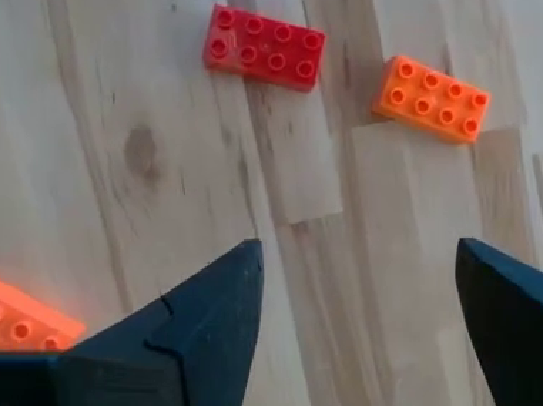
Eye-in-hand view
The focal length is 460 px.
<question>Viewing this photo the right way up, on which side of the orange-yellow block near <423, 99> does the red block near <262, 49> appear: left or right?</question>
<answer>left</answer>
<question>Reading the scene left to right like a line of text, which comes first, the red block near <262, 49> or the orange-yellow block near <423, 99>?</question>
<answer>the red block</answer>
